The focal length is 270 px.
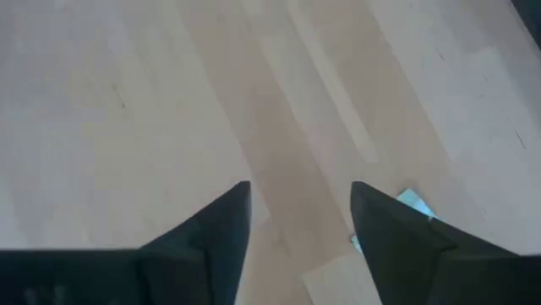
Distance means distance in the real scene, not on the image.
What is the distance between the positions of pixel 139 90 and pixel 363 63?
0.184 metres

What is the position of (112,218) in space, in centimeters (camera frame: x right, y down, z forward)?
(-12.5, 5.2, 21.9)

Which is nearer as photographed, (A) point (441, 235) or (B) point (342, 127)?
(A) point (441, 235)

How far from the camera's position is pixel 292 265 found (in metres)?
0.210

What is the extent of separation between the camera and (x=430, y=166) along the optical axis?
211 millimetres

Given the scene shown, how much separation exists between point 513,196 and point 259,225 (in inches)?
7.63

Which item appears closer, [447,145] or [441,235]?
[441,235]

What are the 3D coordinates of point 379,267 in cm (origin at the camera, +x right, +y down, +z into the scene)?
(3.4, 3.4, 8.3)

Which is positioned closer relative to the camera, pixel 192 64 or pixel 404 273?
pixel 404 273

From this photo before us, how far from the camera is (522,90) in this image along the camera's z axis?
0.212 metres

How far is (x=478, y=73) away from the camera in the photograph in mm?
215

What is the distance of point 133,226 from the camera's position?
0.218m

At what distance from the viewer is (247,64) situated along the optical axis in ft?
0.735

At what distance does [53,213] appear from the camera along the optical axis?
221 mm

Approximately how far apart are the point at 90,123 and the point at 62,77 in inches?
1.85

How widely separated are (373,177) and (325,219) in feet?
0.161

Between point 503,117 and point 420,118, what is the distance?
0.207ft

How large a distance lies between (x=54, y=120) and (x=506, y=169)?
0.362 meters

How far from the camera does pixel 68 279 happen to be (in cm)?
3.5

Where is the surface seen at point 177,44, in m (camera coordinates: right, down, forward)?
(-0.076, -0.090, 0.228)

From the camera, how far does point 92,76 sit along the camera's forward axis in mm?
229
